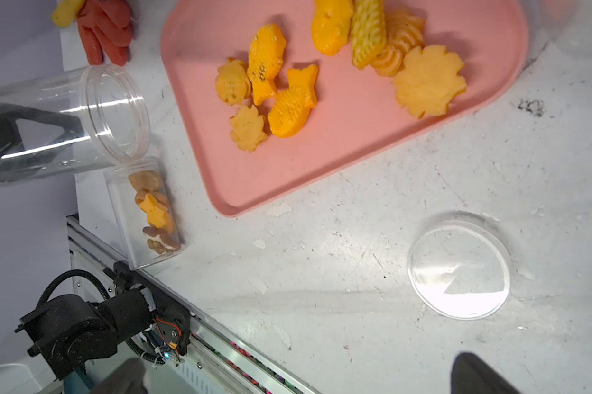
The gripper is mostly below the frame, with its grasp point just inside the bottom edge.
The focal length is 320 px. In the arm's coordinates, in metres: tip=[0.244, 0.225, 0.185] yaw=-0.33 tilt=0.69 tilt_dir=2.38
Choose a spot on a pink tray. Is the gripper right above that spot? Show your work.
Pink tray: pixel (339, 149)
Spot straight below the gripper: (440, 230)
Gap right in the image ≈ -0.085 m
Gap up in the image ≈ 0.049 m
Image right, in the arm's axes = (cos(yaw), sin(yaw)) = (cos(-0.33), sin(-0.33)) = (0.946, -0.324)
Image up, in the arm's axes = (-sin(yaw), cos(yaw)) = (0.324, 0.946)
Move = gap right × image right + gap up × image up = -0.085 × (0.946, -0.324) + 0.049 × (0.324, 0.946) = (-0.065, 0.074) m
Target = tip + move = (0.244, 0.225) + (-0.065, 0.074) = (0.179, 0.299) m
Length of the move = √((-0.065)² + 0.074²) = 0.098 m
Lined up (within 0.02 m)? 0.098 ≥ 0.02, so no
